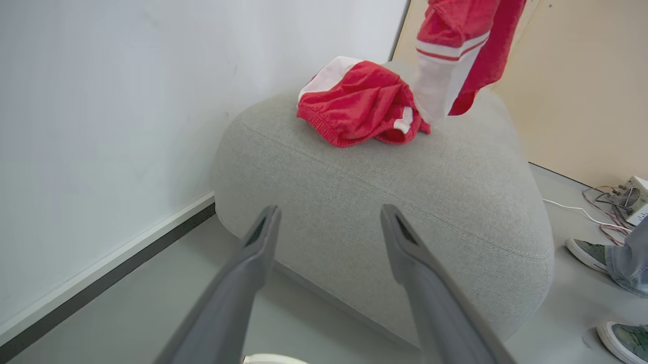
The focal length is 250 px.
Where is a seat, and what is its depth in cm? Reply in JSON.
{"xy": [405, 177], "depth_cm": 33.6}
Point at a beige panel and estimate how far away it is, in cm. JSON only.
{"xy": [581, 86], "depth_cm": 103.6}
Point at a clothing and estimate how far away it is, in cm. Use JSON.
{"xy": [364, 101], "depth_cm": 37.0}
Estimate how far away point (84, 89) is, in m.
0.299
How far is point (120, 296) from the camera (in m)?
0.445
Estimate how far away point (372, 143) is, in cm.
36.9
